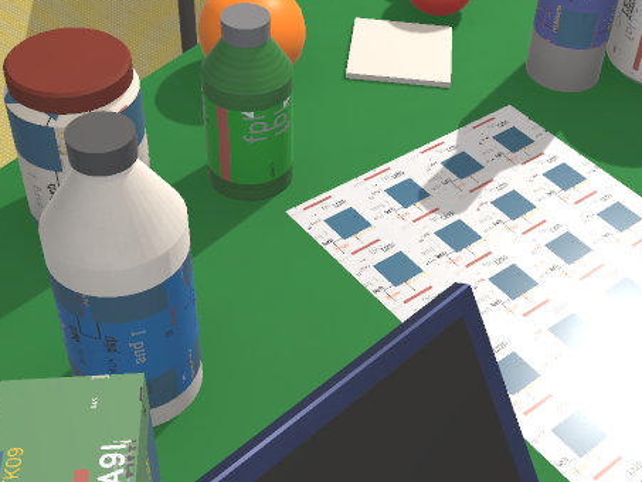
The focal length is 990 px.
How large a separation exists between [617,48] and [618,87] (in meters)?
0.031

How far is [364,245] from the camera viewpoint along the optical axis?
636 mm

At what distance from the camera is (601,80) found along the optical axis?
2.553ft

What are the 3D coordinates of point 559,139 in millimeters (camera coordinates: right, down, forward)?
(176, -75, 720)

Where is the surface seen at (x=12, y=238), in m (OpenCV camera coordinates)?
(-0.191, -0.002, 0.636)

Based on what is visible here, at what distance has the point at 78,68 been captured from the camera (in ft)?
1.878

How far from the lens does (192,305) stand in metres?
0.508

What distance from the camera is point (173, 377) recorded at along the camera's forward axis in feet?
1.705

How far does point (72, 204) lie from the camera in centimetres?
44.9

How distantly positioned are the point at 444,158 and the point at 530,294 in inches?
5.44

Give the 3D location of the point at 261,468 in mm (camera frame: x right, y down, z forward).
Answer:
(-19, 72, 321)

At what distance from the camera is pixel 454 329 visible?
0.368 m

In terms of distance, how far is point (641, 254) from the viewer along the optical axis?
635 mm

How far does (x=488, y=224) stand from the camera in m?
0.653

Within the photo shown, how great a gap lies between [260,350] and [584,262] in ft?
0.712

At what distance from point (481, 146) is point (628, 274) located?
15.1cm

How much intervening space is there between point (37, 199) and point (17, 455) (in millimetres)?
277
